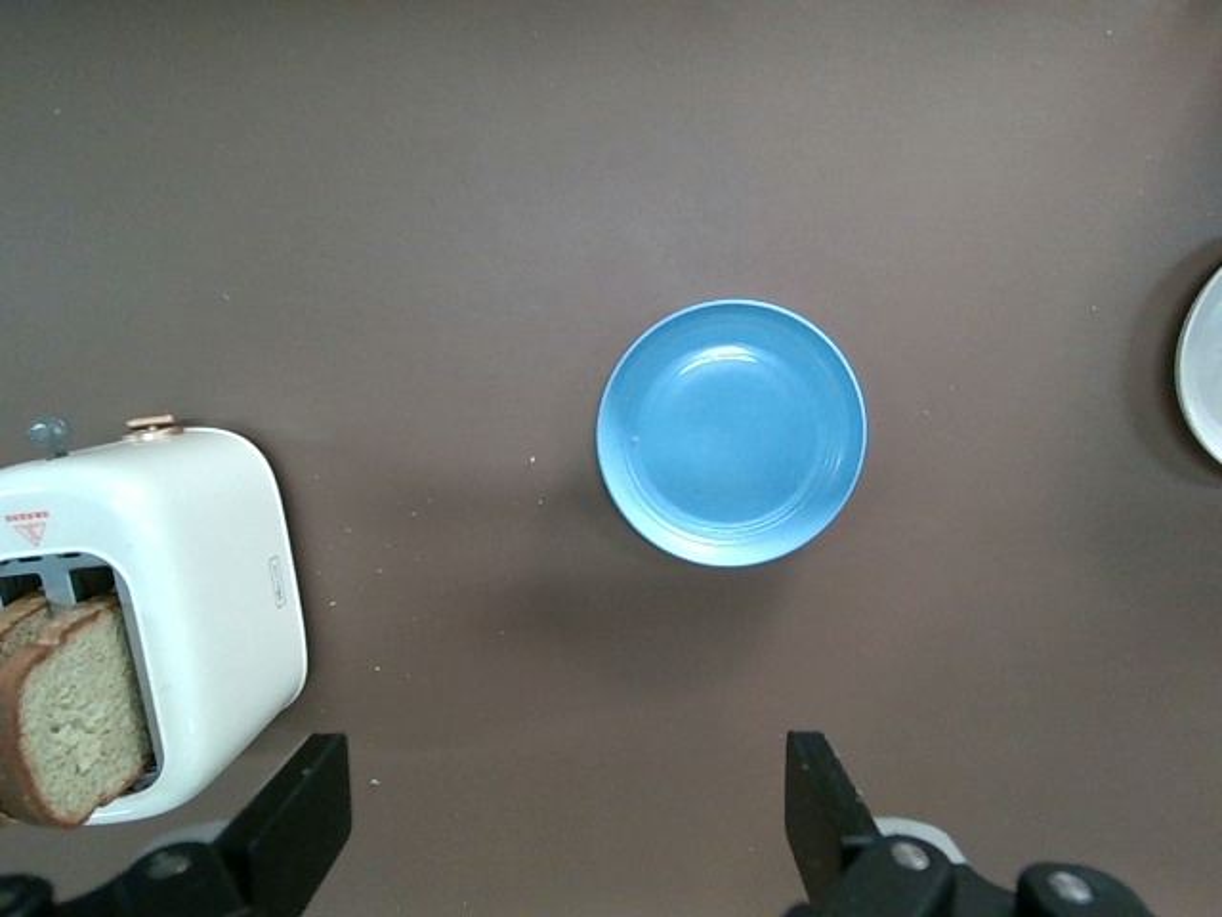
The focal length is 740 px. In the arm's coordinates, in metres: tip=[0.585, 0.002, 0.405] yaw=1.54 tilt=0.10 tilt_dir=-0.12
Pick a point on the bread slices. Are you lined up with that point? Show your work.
Bread slices: pixel (75, 711)
Going straight down, the gripper lands at: (608, 449)
Error right in the picture: about -0.284 m
Error up in the picture: about -0.107 m
Picture right, in the arm's axes = (cos(yaw), sin(yaw)) = (cos(1.54), sin(1.54)) = (0.031, 1.000)
Picture up, in the arm's axes = (-sin(yaw), cos(yaw)) = (-1.000, 0.031)
Move = error right * picture right + error up * picture up = -0.284 * (0.031, 1.000) + (-0.107) * (-1.000, 0.031) = (0.098, -0.287) m
New position = tip + move = (0.585, 0.002) + (0.098, -0.287) = (0.683, -0.285) m
Distance to move = sqrt(0.098^2 + (-0.287)^2) = 0.303 m
Lined up (within 0.02 m)? 0.303 >= 0.02, so no
